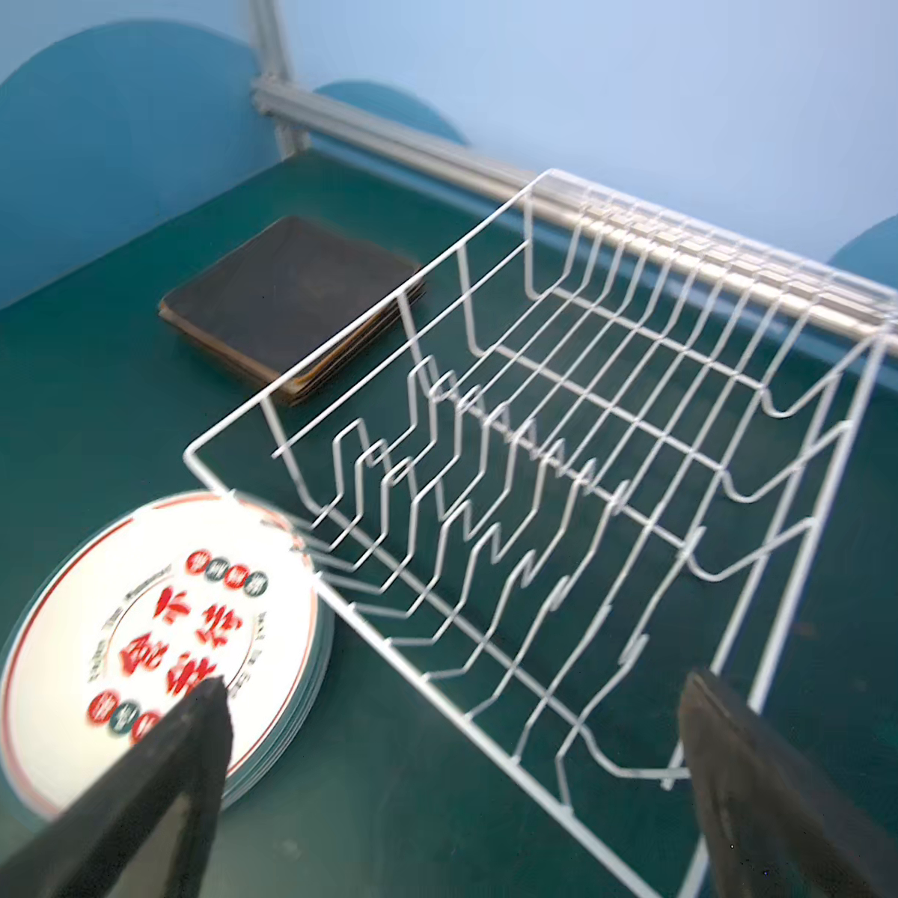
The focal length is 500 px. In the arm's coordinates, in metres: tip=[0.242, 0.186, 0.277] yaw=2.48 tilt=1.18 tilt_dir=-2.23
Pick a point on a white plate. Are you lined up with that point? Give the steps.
White plate: pixel (183, 600)
Spot straight below the gripper: (446, 819)
Gap right in the image: about -0.192 m
Gap up in the image: about 0.123 m
Image right, in the arm's axes = (cos(yaw), sin(yaw)) = (cos(2.48), sin(2.48)) = (-0.789, 0.614)
Image up, in the arm's axes = (-sin(yaw), cos(yaw)) = (-0.614, -0.789)
Move = gap right * image right + gap up * image up = -0.192 * (-0.789, 0.614) + 0.123 * (-0.614, -0.789) = (0.076, -0.215) m
Goal = tip + move = (0.242, 0.186) + (0.076, -0.215) = (0.318, -0.029) m
Distance to move = sqrt(0.076^2 + (-0.215)^2) = 0.228 m
Lined up (within 0.02 m)? 0.228 >= 0.02, so no
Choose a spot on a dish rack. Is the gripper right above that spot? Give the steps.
Dish rack: pixel (557, 491)
Spot straight below the gripper: (446, 819)
Gap right in the image: about 0.097 m
Gap up in the image: about 0.204 m
Image right, in the arm's axes = (cos(yaw), sin(yaw)) = (cos(2.48), sin(2.48)) = (-0.789, 0.614)
Image up, in the arm's axes = (-sin(yaw), cos(yaw)) = (-0.614, -0.789)
Move = gap right * image right + gap up * image up = 0.097 * (-0.789, 0.614) + 0.204 * (-0.614, -0.789) = (-0.202, -0.101) m
Goal = tip + move = (0.242, 0.186) + (-0.202, -0.101) = (0.040, 0.085) m
Distance to move = sqrt((-0.202)^2 + (-0.101)^2) = 0.226 m
Lined up (within 0.02 m)? 0.226 >= 0.02, so no
